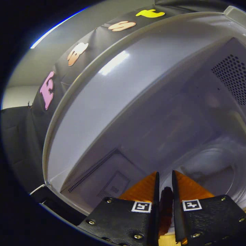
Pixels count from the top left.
**Find the distance between the spot at (x=195, y=197) and the camera. Answer in cm.**
6.1 cm.

**Estimate the camera's range to the spot at (x=152, y=181). Answer in cm.**
10.7 cm.

**I need to know: is the spot at (x=140, y=206) over 10 cm from the camera?**
No.

**The spot at (x=138, y=207) — depth, in cm?**
6.1 cm.

